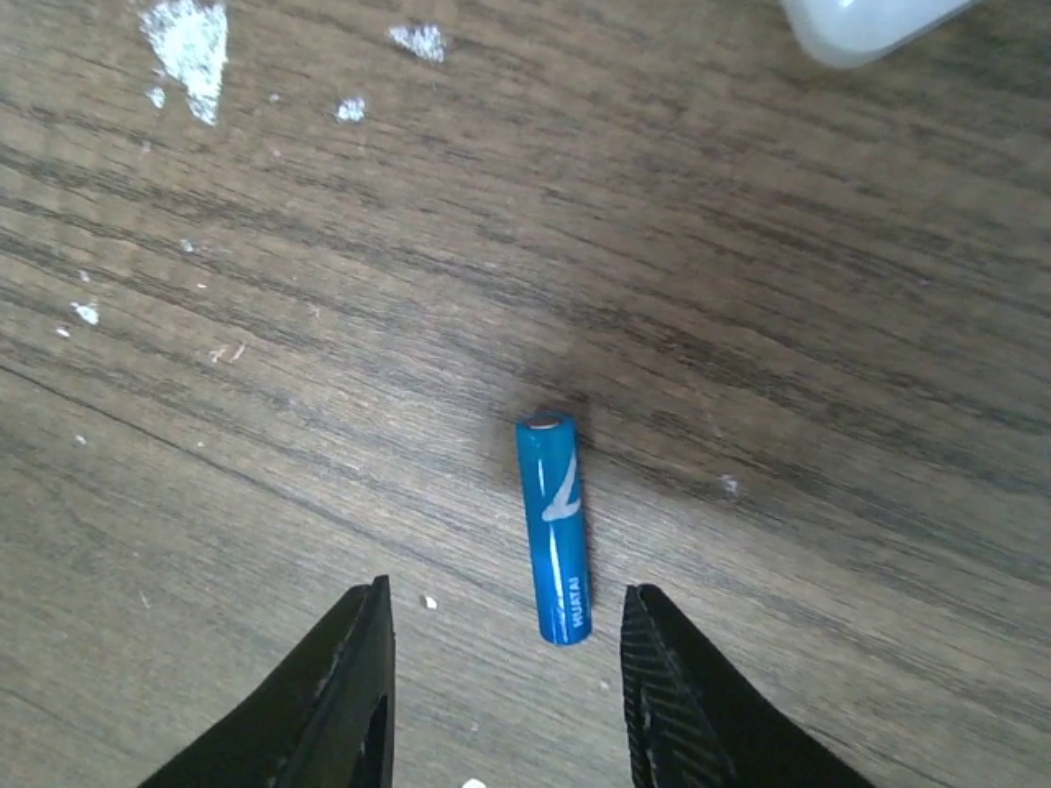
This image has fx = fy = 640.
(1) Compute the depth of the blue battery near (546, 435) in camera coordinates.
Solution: approximately 10.9 centimetres
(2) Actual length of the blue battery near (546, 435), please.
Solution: approximately 4.4 centimetres
